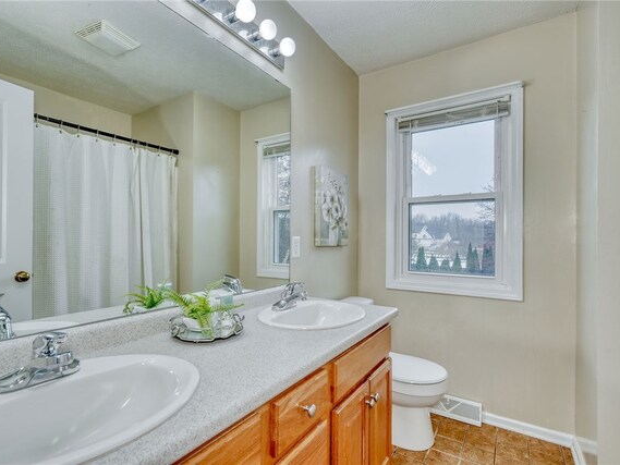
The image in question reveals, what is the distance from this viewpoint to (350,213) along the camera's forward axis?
245cm

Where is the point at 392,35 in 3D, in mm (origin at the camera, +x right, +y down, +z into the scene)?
(525, -1262, 2088)

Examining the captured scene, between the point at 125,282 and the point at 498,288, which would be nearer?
the point at 125,282

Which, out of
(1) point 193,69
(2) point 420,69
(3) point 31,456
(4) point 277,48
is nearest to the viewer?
(3) point 31,456

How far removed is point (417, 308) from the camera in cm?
235

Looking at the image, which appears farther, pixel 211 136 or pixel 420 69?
pixel 420 69

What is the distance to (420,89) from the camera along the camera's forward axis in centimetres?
237

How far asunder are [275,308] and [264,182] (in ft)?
2.04

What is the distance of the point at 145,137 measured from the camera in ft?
3.47

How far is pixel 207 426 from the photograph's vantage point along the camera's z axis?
0.54 m

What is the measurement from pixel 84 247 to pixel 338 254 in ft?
5.30

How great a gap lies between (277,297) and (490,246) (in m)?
1.48

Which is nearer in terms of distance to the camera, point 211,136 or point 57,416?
point 57,416

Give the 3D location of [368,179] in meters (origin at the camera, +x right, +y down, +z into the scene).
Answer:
(0.46, -0.42, 2.55)

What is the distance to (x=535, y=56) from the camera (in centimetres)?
202

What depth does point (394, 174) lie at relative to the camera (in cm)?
248

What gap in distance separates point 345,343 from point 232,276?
2.03 feet

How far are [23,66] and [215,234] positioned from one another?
2.54 ft

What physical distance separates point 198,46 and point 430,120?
1.70 metres

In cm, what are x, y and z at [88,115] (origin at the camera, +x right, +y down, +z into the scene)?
(-64, -34, 91)

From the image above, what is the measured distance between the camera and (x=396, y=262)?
8.08ft

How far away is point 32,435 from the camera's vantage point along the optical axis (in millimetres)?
578

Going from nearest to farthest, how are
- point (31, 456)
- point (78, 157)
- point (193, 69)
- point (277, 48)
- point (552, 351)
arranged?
point (31, 456), point (78, 157), point (193, 69), point (277, 48), point (552, 351)
